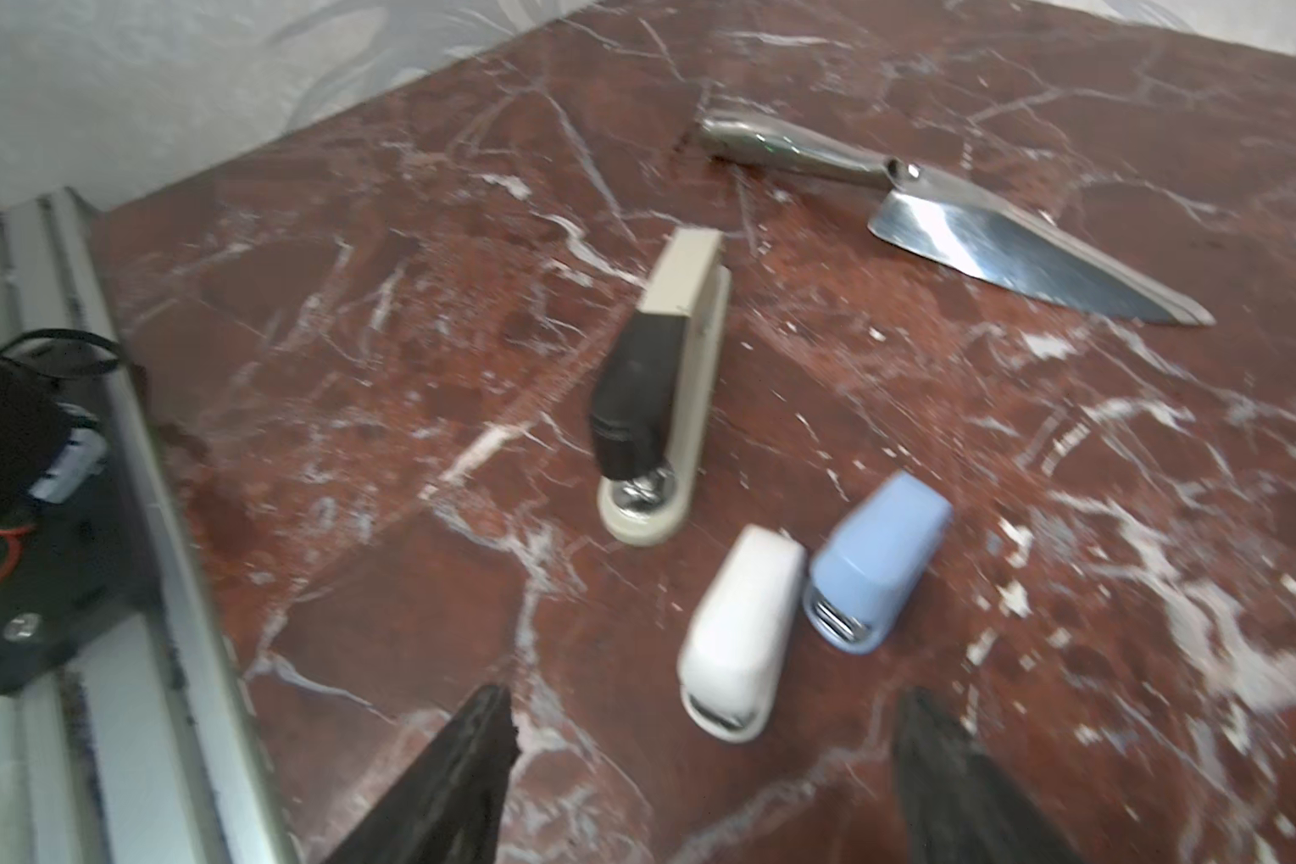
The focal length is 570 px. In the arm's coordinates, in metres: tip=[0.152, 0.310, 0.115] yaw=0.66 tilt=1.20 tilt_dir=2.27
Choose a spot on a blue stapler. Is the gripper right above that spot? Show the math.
Blue stapler: pixel (870, 565)
Spot straight below the gripper: (726, 811)
Offset right in the image: about 0.049 m
Offset up in the image: about 0.054 m
Image right, in the arm's axes = (cos(yaw), sin(yaw)) = (cos(0.66), sin(0.66)) = (0.790, 0.613)
Image up, in the arm's axes = (-sin(yaw), cos(yaw)) = (-0.613, 0.790)
Move = offset right * image right + offset up * image up = 0.049 * (0.790, 0.613) + 0.054 * (-0.613, 0.790) = (0.006, 0.073) m
New position = tip + move = (0.152, 0.310) + (0.006, 0.073) = (0.158, 0.383) m
Length of the move = sqrt(0.006^2 + 0.073^2) = 0.073 m
Lined up (within 0.02 m)? 0.073 >= 0.02, so no
